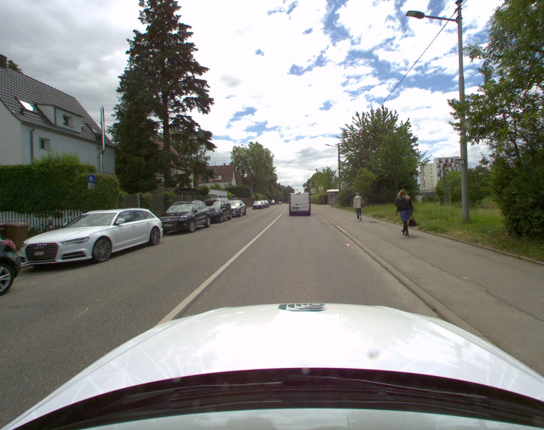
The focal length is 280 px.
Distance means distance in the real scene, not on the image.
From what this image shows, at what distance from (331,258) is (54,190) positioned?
13.6 meters

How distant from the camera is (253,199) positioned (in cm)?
6856

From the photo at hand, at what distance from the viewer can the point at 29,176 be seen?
14.0m

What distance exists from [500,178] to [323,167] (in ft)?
198

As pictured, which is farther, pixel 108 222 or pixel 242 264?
pixel 108 222

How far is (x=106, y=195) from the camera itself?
14.5 meters

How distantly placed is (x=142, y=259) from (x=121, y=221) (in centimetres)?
173

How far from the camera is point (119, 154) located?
30135mm

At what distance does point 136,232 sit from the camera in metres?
10.2

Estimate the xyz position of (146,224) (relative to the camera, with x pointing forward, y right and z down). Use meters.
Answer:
(10.87, -4.50, 0.30)

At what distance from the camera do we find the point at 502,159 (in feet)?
24.5

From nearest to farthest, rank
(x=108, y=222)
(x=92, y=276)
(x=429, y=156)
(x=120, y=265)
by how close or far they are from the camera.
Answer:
(x=92, y=276)
(x=120, y=265)
(x=108, y=222)
(x=429, y=156)

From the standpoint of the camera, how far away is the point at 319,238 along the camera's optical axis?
1060 cm

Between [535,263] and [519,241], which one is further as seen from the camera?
[519,241]

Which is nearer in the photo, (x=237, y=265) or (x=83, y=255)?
(x=237, y=265)

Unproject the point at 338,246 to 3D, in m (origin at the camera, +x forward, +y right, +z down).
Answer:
(8.71, 2.09, 0.95)

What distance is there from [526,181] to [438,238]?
9.69 ft

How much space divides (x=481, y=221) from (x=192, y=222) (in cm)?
1312

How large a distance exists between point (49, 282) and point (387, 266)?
713cm

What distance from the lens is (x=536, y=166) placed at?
616 centimetres

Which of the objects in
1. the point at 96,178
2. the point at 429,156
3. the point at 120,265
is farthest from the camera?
the point at 429,156

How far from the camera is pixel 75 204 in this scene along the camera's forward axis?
1415 centimetres

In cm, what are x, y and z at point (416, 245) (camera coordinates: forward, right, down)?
(790, 420, 87)
